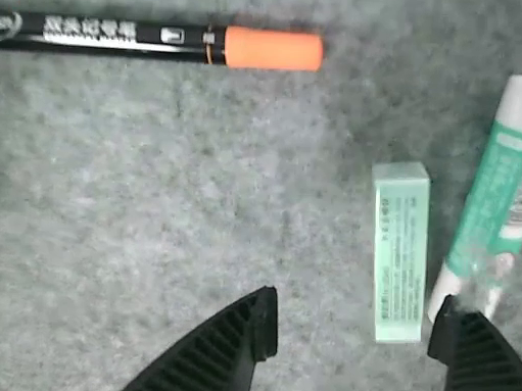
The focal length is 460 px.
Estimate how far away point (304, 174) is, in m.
0.156
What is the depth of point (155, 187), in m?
0.158
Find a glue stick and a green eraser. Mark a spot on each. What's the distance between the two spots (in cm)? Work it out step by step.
Glue stick: at (505, 186), depth ~ 13.5 cm
Green eraser: at (400, 250), depth ~ 14.7 cm
Gap in the image plane ~ 3.4 cm
Depth gap = 14.7 - 13.5 = 1.2 cm
Total distance = sqrt(gap in the image plane**2 + depth gap**2) = sqrt(3.4**2 + 1.2**2) = 3.6 cm
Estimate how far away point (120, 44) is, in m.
0.133
